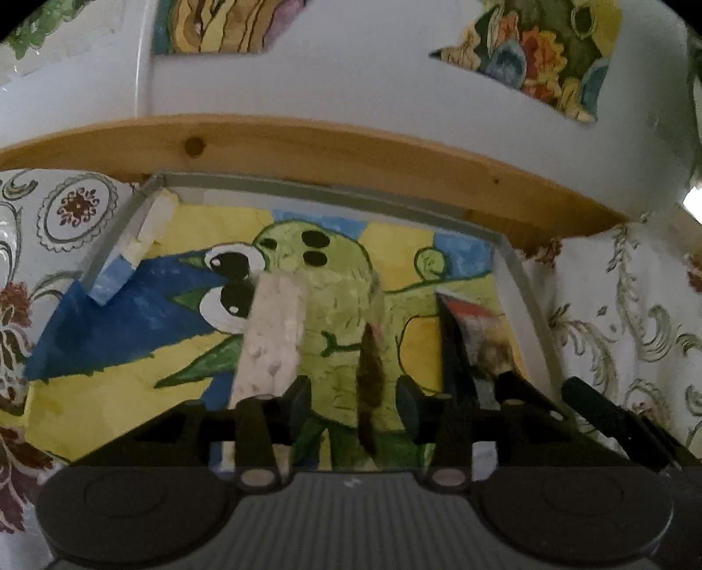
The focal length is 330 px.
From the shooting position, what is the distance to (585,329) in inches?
8.80

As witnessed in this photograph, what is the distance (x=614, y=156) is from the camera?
318mm

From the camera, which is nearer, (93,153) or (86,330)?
(86,330)

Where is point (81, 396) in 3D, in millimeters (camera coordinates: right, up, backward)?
(-162, -55, -137)

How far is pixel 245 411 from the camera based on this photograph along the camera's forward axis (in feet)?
0.299

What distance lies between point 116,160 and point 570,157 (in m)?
0.524

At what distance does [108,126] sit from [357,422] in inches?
13.43

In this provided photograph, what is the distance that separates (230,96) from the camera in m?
0.267

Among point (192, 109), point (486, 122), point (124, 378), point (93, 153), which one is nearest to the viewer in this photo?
point (124, 378)

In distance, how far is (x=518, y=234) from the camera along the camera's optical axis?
1.030 ft

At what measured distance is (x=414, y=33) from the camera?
23.8 centimetres

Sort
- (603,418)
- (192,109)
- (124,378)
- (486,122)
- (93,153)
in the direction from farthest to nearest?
(486,122)
(192,109)
(93,153)
(124,378)
(603,418)

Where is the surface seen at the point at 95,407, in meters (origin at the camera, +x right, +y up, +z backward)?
(-0.152, -0.060, -0.139)

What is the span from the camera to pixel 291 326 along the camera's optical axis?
0.188 meters

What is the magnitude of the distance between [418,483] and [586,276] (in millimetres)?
278

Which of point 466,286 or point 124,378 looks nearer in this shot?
point 124,378

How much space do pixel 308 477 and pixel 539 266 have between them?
1.026 ft

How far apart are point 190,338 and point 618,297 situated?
13.64 inches

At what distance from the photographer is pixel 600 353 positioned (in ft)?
0.685

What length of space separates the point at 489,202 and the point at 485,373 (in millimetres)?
176

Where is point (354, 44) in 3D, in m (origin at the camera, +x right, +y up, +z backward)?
(0.000, 0.257, -0.245)

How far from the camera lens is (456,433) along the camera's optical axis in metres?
0.078

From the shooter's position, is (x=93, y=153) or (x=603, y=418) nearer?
(x=603, y=418)
